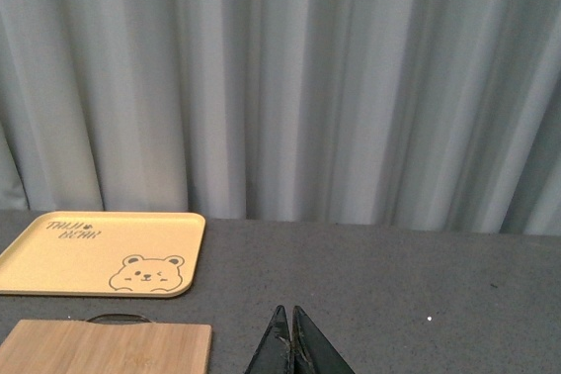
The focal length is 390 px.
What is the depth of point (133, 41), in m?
0.581
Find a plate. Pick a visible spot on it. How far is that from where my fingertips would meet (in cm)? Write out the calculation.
Where the fingertips would meet: at (276, 315), depth ~ 10.0 cm
Plate: at (72, 252), depth ~ 64.4 cm
Ahead = object depth - fingertip depth = 64.4 - 10.0 = 54.4 cm
Right of the fingertips ~ -29.2 cm
Down from the fingertips ~ 2.0 cm
Straight-line distance = sqrt(ahead**2 + right**2 + down**2) = sqrt(54.4**2 + (-29.2)**2 + 2.0**2) = 61.8 cm
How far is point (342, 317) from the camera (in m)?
0.512
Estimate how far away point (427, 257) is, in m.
0.634
